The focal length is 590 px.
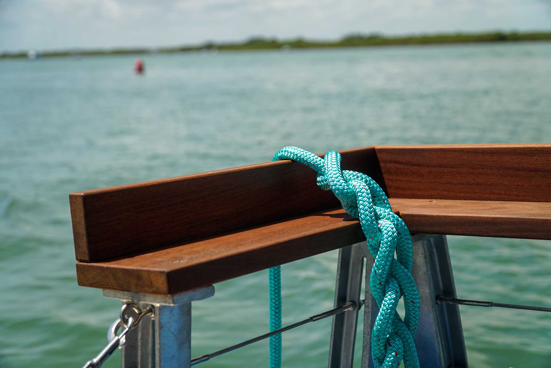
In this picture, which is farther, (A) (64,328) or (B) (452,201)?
(A) (64,328)

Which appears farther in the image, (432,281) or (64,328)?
(64,328)

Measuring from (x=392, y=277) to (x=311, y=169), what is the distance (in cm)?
33

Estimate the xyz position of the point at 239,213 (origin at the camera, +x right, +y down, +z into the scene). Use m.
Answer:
(-0.07, 0.06, 1.20)

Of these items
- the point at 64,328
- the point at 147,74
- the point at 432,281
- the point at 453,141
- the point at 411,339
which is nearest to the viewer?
the point at 411,339

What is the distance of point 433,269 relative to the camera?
1.40m

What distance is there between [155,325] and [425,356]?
74cm

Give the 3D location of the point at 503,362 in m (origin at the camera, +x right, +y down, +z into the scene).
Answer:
(1.38, 1.08, 3.56)

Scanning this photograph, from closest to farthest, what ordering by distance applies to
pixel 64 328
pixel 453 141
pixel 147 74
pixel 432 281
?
1. pixel 432 281
2. pixel 64 328
3. pixel 453 141
4. pixel 147 74

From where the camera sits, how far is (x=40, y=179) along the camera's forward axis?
9352 millimetres

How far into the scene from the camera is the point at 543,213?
1.15m

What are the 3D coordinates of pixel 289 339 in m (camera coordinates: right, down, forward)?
(0.09, 0.99, 3.77)

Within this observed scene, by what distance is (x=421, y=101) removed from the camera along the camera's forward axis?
18.2 m

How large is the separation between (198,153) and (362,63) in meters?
37.0

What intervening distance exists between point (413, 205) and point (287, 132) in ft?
39.4

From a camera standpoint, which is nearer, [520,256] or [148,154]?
[520,256]

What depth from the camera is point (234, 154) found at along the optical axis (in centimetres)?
1089

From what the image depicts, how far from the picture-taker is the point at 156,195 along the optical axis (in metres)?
1.06

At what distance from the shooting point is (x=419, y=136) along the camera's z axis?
11742 millimetres

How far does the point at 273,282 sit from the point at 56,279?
15.1ft

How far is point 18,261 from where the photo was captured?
5.94m

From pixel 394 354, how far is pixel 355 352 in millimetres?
2738

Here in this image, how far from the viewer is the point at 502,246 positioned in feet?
17.8
